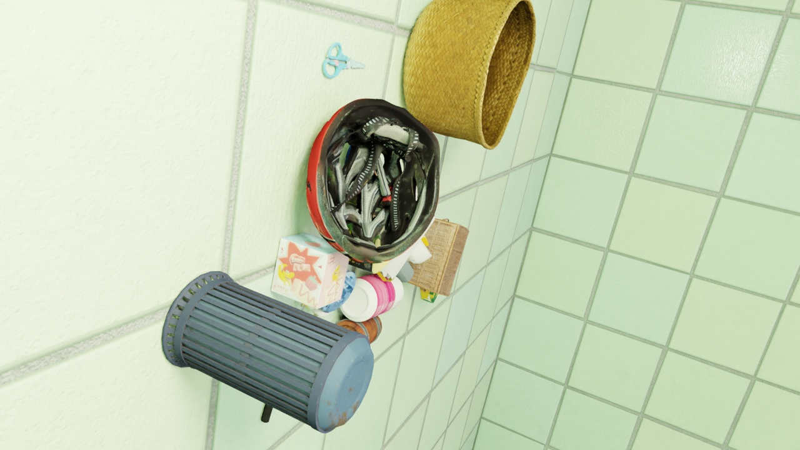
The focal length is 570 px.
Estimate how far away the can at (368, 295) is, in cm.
121.9
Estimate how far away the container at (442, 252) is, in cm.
148.9
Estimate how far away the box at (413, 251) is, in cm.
120.5
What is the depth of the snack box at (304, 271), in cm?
94.2
